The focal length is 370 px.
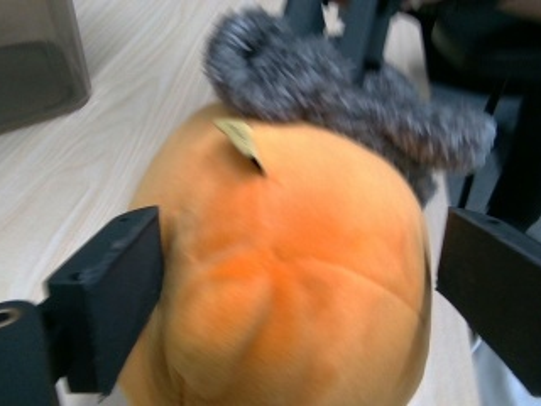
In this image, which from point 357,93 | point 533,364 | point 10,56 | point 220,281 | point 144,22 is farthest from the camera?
point 144,22

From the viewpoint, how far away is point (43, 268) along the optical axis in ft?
0.623

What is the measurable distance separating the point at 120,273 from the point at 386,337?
0.065m

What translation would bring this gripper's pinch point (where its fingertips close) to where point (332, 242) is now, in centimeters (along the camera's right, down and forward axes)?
(0.7, 0.4, -1.6)

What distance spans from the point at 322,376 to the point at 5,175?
23.7cm

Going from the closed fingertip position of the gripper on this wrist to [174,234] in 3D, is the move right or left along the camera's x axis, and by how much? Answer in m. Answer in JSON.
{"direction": "left", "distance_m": 0.033}

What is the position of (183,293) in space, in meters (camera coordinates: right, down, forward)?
(-0.019, 0.020, 0.080)

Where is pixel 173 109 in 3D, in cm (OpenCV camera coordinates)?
(-7.6, -7.3, 28.5)

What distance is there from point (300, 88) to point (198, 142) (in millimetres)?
35

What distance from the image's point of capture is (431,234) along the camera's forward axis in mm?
228

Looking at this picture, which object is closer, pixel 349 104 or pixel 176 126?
pixel 349 104

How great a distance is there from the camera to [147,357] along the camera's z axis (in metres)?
0.086

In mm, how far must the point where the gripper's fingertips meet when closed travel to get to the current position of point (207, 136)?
40

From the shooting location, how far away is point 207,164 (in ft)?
0.354

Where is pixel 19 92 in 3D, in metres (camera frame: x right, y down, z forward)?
(-0.166, -0.073, 0.239)

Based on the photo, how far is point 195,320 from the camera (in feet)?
0.288

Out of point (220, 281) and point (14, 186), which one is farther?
point (14, 186)

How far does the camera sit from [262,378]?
0.280 feet

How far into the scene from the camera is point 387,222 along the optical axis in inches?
4.02

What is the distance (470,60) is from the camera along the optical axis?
11.30 inches

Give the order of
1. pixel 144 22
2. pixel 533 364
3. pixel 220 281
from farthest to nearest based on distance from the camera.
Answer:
pixel 144 22 → pixel 220 281 → pixel 533 364

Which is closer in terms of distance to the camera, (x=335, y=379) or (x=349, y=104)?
(x=335, y=379)

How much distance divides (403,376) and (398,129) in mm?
72

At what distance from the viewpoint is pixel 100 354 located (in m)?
0.063

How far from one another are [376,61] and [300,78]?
33 mm

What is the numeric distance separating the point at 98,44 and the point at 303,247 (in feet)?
1.093

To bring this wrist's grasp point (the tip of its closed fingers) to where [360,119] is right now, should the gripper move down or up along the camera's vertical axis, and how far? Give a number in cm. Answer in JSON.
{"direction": "up", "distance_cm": 3.2}
